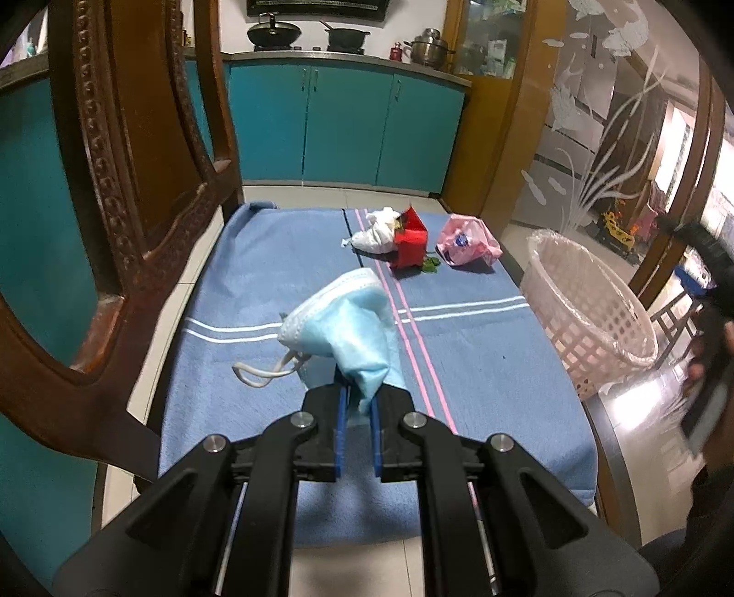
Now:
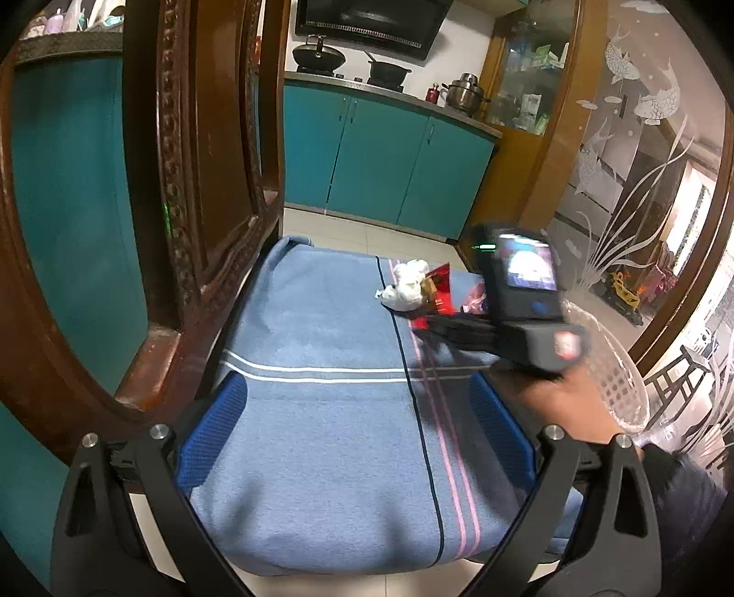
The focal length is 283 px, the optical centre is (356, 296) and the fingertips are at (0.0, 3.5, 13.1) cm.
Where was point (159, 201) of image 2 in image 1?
[89, 175]
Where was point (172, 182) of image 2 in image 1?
[100, 156]
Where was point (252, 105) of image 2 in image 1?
[185, 80]
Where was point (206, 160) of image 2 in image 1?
[136, 133]
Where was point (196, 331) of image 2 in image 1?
[142, 296]
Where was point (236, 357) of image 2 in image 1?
[198, 324]
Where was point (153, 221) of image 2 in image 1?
[88, 196]
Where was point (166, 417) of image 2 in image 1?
[113, 380]
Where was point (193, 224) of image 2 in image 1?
[129, 194]
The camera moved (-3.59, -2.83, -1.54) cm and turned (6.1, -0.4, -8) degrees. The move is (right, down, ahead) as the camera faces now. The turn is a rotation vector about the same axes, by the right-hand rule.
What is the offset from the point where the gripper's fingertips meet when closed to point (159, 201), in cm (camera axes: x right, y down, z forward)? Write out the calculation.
Same point in image 1: (89, 175)
Lens distortion: too large to triangulate
Depth by eye ≈ 11.9 cm
Right of the camera ≈ -10.6 cm
Down from the camera ≈ -5.1 cm
From the fingertips = (right, down, depth) - fingertips = (-10.6, -5.1, 11.9) - (0.0, 3.5, 13.1) = (-10.6, -8.6, -1.2) cm
Between the fingers? no
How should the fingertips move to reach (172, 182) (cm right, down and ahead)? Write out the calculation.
Same point in image 1: (100, 156)
Lens distortion: too large to triangulate
Depth by eye ≈ 12.5 cm
Right of the camera ≈ -10.4 cm
Down from the camera ≈ -6.5 cm
From the fingertips = (right, down, depth) - fingertips = (-10.4, -6.5, 12.5) - (0.0, 3.5, 13.1) = (-10.4, -10.0, -0.6) cm
Between the fingers? no
